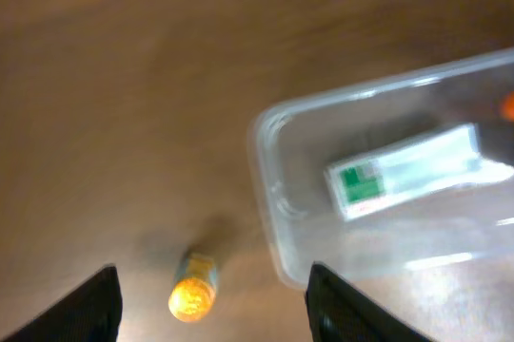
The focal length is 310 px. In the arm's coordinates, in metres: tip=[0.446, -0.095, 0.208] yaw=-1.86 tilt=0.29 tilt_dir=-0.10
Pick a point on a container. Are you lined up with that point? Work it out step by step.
Container: at (454, 226)
Spot straight below the gripper: (229, 168)
Error right in the image ≈ 0.230 m
Error up in the image ≈ -0.056 m
Image right, in the arm's axes = (cos(yaw), sin(yaw)) = (cos(-1.86), sin(-1.86)) = (-0.285, -0.958)
Image up, in the arm's axes = (-sin(yaw), cos(yaw)) = (0.958, -0.285)
Move = error right · image right + error up · image up = 0.230 · (-0.285, -0.958) + (-0.056) · (0.958, -0.285) = (-0.119, -0.204) m
Target = tip + move = (0.446, -0.095) + (-0.119, -0.204) = (0.327, -0.299) m
Distance to move = √((-0.119)² + (-0.204)²) = 0.236 m
Lined up (within 0.02 m)? 0.236 ≥ 0.02, so no
